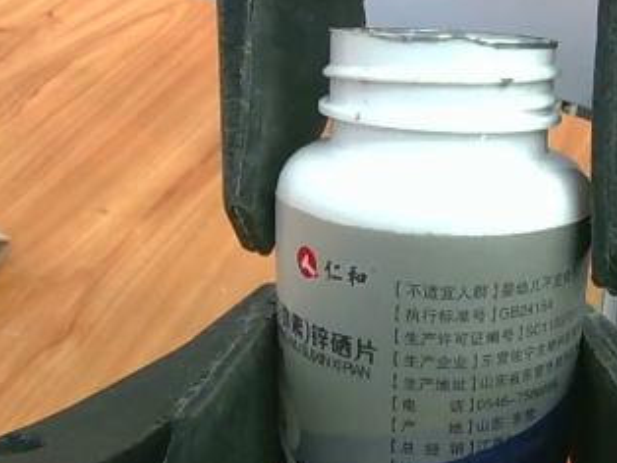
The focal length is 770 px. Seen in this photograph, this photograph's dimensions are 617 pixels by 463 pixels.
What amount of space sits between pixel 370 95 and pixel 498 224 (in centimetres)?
2.5

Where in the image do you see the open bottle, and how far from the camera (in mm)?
(431,328), 102 mm

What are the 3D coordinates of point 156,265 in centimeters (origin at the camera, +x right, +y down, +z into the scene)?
(-7.7, 1.8, 41.6)

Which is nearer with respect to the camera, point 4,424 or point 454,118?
point 454,118

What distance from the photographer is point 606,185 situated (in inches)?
3.97

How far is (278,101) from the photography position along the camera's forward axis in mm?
123

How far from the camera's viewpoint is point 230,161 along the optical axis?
0.121 m

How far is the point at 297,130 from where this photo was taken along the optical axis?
0.428 feet

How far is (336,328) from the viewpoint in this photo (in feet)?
0.354

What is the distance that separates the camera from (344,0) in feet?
0.497

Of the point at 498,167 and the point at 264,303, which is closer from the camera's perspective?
the point at 498,167

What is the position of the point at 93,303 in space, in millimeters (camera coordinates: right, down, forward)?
(-102, 35, 393)

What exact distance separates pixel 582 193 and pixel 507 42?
0.024 metres

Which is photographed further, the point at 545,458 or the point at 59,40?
the point at 59,40

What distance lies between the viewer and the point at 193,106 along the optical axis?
0.529 m

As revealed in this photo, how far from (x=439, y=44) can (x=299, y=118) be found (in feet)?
0.121

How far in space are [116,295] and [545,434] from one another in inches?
12.37

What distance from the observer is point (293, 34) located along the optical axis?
128 mm
